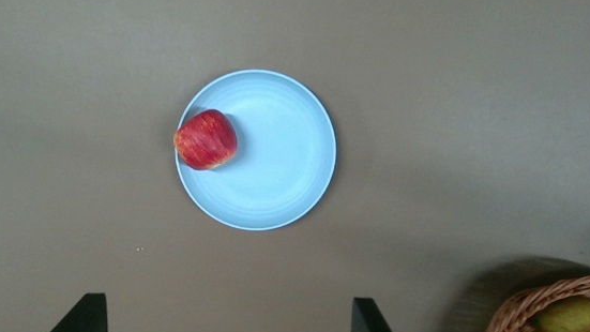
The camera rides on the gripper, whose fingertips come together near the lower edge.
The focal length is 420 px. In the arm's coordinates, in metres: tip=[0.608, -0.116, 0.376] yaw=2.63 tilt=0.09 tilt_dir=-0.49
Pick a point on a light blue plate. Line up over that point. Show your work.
Light blue plate: pixel (277, 176)
Where the gripper would land: (274, 186)
Gap right in the picture ≈ 0.005 m
Gap up in the picture ≈ 0.013 m
Picture right, in the arm's axes = (cos(yaw), sin(yaw)) = (cos(2.63), sin(2.63)) = (-0.872, 0.490)
Picture up, in the arm's axes = (-sin(yaw), cos(yaw)) = (-0.490, -0.872)
Move = gap right · picture right + gap up · picture up = 0.005 · (-0.872, 0.490) + 0.013 · (-0.490, -0.872) = (-0.011, -0.009) m
Target = tip + move = (0.608, -0.116) + (-0.011, -0.009) = (0.597, -0.125) m
Length of the move = √((-0.011)² + (-0.009)²) = 0.014 m
Lined up already (within 0.02 m)? 0.014 < 0.02, so yes
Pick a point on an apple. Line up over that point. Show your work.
Apple: pixel (206, 142)
Where the gripper would land: (274, 186)
Gap right in the picture ≈ -0.073 m
Gap up in the picture ≈ 0.060 m
Picture right, in the arm's axes = (cos(yaw), sin(yaw)) = (cos(2.63), sin(2.63)) = (-0.872, 0.490)
Picture up, in the arm's axes = (-sin(yaw), cos(yaw)) = (-0.490, -0.872)
Move = gap right · picture right + gap up · picture up = -0.073 · (-0.872, 0.490) + 0.060 · (-0.490, -0.872) = (0.034, -0.088) m
Target = tip + move = (0.608, -0.116) + (0.034, -0.088) = (0.642, -0.204) m
Length of the move = √(0.034² + (-0.088)²) = 0.094 m
Lined up already (within 0.02 m)? 0.094 ≥ 0.02, so no
